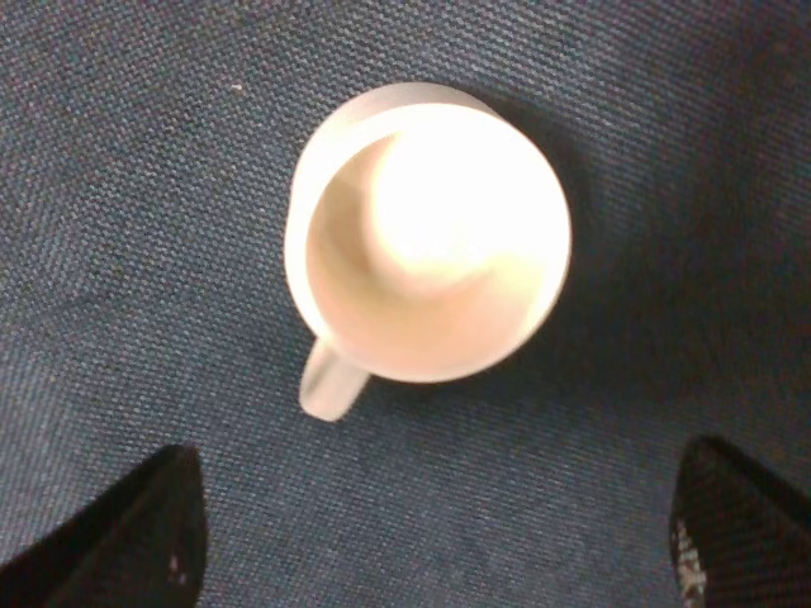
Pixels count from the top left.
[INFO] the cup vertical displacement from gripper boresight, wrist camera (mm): up 23
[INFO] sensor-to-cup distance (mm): 177
